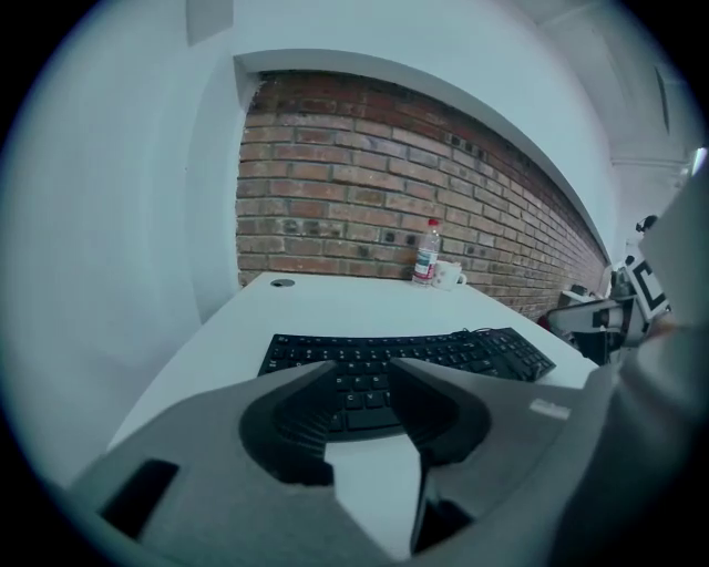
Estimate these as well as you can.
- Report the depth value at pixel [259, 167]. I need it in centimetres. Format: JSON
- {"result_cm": 40.3}
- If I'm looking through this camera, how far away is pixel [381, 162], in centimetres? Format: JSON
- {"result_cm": 45.7}
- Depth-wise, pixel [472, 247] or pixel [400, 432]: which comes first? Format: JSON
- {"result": "pixel [400, 432]"}
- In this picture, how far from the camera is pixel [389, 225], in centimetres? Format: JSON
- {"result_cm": 52.5}
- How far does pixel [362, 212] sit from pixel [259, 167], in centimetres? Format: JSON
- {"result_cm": 34.7}
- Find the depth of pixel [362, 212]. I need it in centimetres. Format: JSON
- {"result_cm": 49.9}
